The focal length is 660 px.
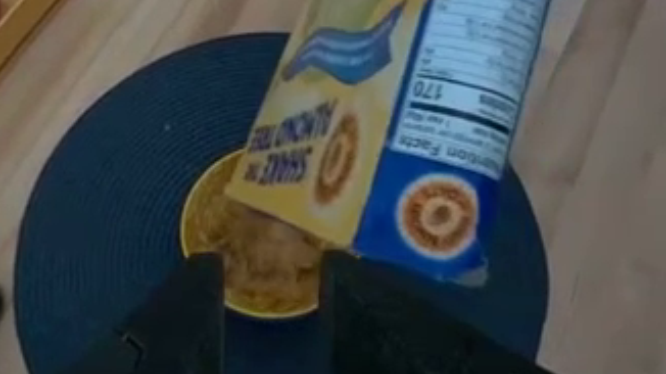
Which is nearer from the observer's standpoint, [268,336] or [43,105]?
[268,336]

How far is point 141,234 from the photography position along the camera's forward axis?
478 mm

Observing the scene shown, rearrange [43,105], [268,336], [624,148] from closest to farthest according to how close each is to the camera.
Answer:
[268,336] < [43,105] < [624,148]

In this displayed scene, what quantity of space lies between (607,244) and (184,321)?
0.507 m

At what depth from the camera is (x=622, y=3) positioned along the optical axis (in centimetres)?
62.6

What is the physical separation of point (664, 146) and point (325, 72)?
14.68 inches

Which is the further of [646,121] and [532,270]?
[646,121]

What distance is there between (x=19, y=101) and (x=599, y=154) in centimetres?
46.8

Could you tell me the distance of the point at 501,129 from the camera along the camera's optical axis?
0.246m

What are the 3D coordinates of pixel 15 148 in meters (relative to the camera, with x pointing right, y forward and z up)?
(-0.252, 0.491, 0.031)

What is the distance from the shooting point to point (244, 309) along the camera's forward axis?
41.3 cm

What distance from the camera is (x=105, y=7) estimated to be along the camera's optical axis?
553mm

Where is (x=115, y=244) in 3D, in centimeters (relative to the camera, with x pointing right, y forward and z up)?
(-16.1, 47.1, -4.3)

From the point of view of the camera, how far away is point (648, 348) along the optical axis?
1.667 feet

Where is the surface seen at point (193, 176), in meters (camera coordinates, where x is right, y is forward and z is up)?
(-0.109, 0.502, 0.008)

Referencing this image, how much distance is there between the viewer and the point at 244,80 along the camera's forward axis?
1.767ft

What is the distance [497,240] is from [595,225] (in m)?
0.079

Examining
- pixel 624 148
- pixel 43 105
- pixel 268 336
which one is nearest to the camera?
pixel 268 336

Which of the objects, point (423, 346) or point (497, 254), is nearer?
point (423, 346)

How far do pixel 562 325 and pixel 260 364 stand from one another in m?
0.217

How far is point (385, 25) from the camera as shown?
27.2 centimetres

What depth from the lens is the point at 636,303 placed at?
519 millimetres

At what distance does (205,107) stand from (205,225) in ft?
0.416
